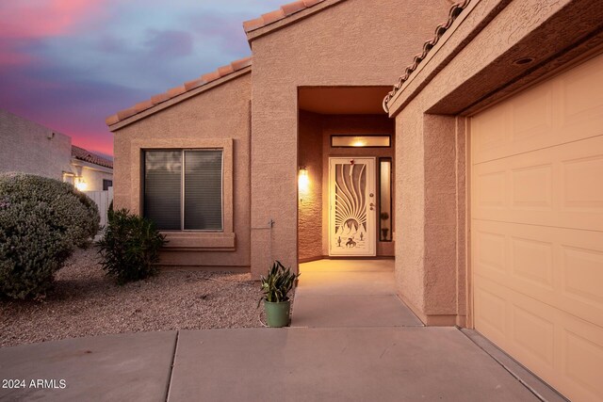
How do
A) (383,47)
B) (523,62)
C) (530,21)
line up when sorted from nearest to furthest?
(530,21)
(523,62)
(383,47)

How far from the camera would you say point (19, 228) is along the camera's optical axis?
506cm

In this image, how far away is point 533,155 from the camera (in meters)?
3.13

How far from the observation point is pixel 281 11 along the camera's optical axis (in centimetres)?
677

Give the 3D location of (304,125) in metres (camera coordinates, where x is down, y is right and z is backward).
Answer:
(-1.74, 0.08, -9.11)

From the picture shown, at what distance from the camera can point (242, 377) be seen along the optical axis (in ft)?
10.7

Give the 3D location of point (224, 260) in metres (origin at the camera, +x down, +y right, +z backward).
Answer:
(1.20, -1.55, -7.95)

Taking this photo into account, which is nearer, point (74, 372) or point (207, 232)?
point (74, 372)

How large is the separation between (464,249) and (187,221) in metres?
5.52

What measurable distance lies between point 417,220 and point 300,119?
5.03 m

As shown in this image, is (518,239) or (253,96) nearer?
(518,239)

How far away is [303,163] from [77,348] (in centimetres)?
609

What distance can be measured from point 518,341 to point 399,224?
2456 mm

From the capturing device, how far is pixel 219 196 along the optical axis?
7.98 metres

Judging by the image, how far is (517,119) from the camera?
338cm

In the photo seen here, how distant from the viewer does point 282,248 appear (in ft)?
22.3

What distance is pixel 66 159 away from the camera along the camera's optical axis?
1738 centimetres

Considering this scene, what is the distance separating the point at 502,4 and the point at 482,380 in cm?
281

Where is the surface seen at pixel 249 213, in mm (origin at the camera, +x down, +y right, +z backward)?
(246, -1051, -7914)

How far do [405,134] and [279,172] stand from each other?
7.88 ft

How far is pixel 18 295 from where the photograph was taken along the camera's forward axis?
5121 millimetres

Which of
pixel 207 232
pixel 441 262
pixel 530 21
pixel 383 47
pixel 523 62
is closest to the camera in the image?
pixel 530 21
